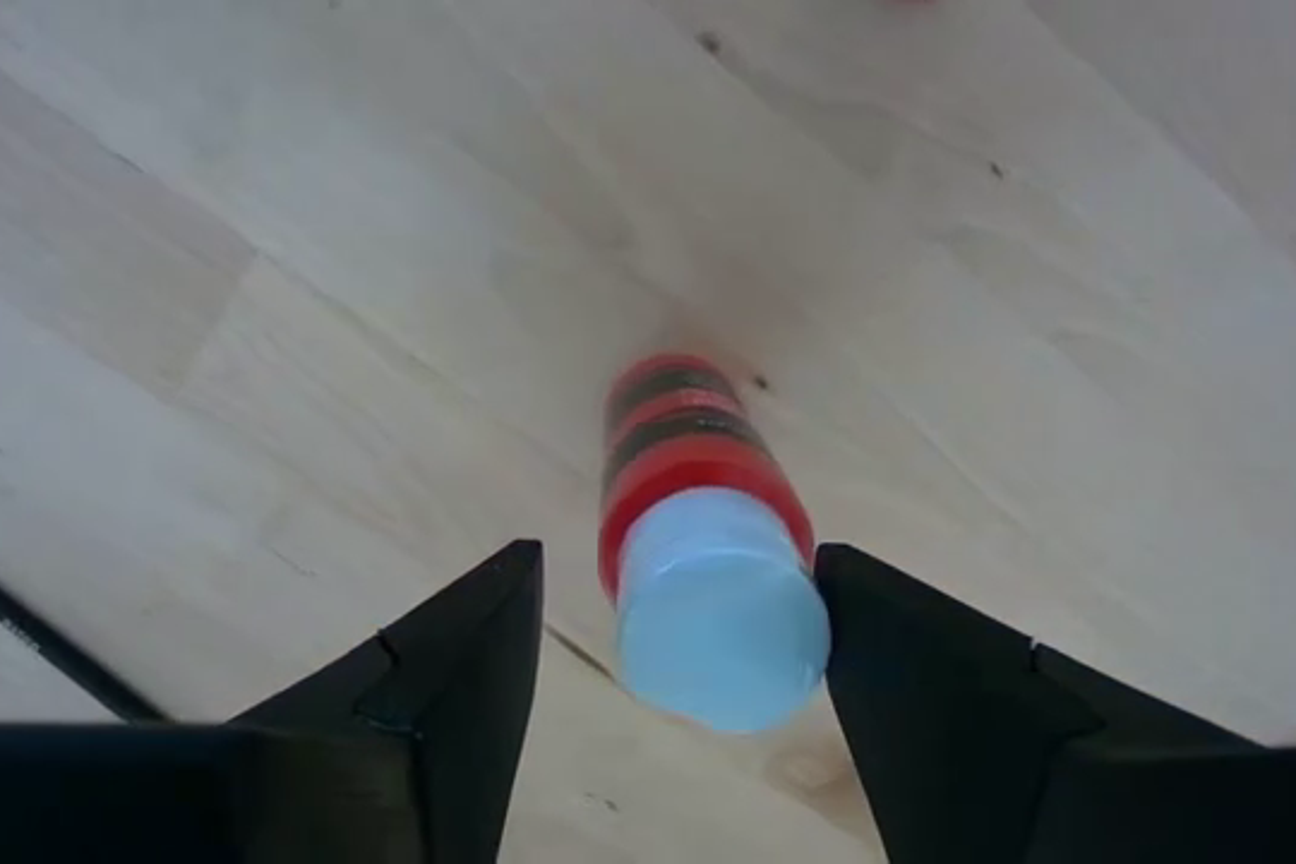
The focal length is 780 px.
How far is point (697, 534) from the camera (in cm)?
10.0
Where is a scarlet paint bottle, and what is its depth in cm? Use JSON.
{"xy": [706, 541], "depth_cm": 9.7}
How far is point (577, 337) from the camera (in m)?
0.185
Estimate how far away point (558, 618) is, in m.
0.209
